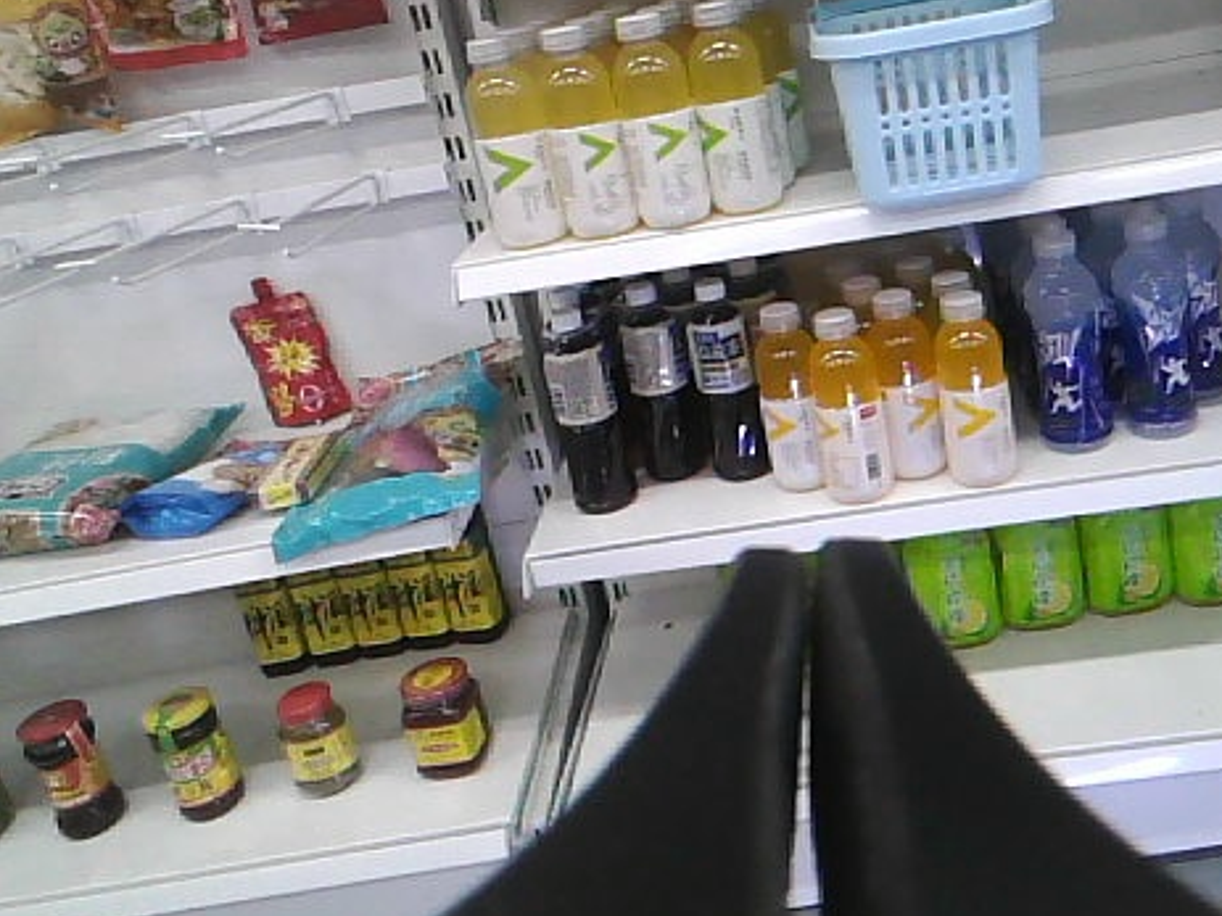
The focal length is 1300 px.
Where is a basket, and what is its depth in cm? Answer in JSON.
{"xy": [935, 59], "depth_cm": 103.6}
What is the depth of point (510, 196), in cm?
114.0
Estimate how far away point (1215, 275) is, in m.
1.312
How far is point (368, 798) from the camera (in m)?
1.337
